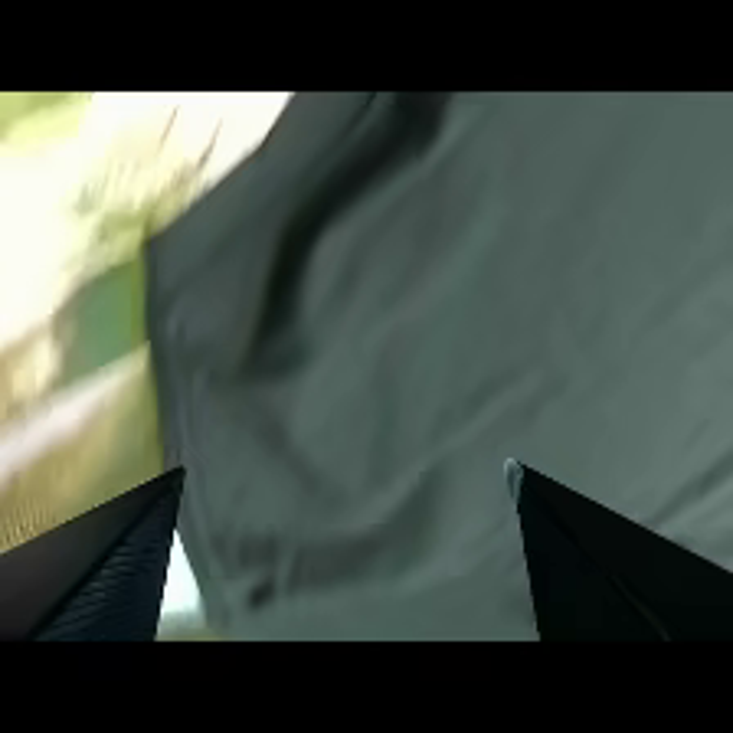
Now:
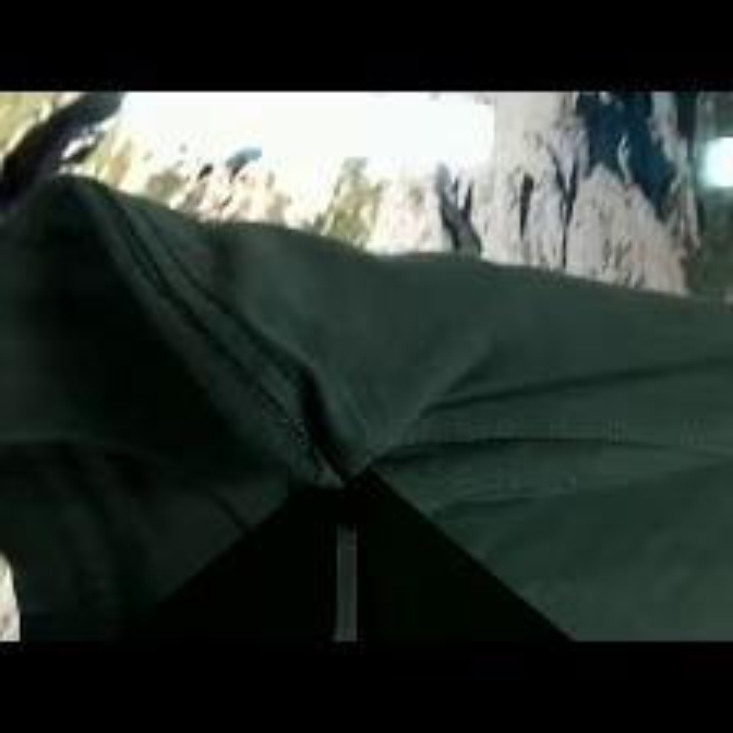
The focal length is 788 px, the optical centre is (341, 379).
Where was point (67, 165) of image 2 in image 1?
out of view
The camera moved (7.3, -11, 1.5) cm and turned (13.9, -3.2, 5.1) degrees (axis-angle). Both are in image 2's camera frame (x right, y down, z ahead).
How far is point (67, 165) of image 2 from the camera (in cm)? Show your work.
Same point in image 1: out of view, so can't triangulate
Depth by eye ≈ 20.0 cm
